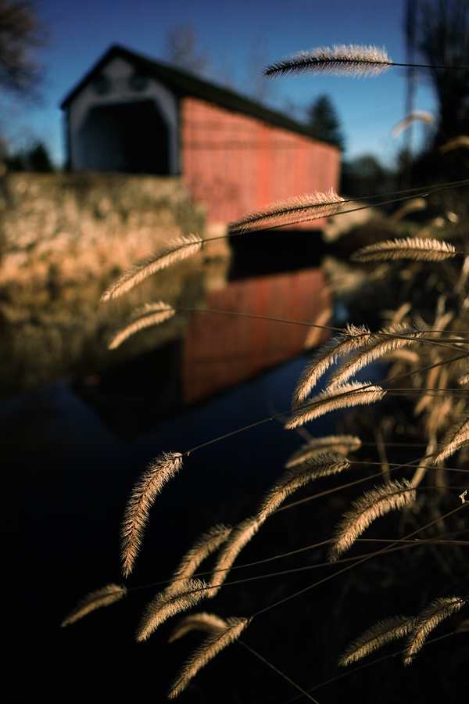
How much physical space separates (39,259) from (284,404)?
4497 millimetres

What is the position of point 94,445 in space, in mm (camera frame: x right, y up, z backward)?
(-718, -478, -2332)

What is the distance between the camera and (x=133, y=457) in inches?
86.8

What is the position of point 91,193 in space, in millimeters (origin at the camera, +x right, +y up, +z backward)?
(-2202, 2430, -6992)

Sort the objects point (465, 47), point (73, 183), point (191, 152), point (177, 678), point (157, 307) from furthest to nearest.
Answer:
point (191, 152) → point (73, 183) → point (465, 47) → point (157, 307) → point (177, 678)

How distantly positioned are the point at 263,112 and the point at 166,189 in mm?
7266

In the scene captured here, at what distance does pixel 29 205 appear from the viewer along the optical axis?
19.3 feet

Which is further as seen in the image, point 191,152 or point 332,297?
point 191,152

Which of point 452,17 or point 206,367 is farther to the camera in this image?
point 452,17

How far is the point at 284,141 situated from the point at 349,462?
47.9 ft

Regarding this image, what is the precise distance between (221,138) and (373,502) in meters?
12.0

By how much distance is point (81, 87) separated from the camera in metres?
11.8

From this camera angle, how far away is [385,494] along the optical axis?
69cm

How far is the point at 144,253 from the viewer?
26.5ft

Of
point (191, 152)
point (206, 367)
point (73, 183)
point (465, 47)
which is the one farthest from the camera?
point (191, 152)

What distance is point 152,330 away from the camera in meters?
4.71

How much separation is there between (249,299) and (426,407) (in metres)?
4.16

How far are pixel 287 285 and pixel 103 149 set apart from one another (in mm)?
8941

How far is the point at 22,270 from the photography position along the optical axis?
5.75 meters

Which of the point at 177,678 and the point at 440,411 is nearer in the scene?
the point at 177,678

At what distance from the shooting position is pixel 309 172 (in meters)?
15.4

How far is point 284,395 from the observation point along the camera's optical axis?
304 cm

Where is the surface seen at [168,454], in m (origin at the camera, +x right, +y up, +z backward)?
(-0.09, -0.14, -0.64)
